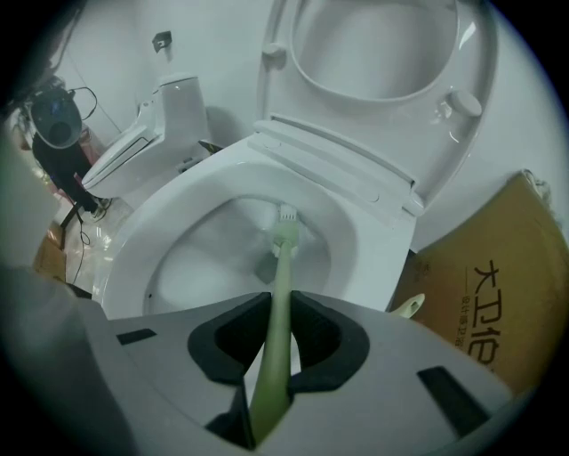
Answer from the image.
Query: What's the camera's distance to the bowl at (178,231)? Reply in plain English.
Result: Maybe 20.9 cm.
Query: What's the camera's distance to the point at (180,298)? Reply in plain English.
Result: Maybe 22.6 cm.
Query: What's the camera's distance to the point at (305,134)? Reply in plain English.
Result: Maybe 22.5 cm.
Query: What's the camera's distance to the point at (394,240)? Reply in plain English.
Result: Maybe 15.0 cm.
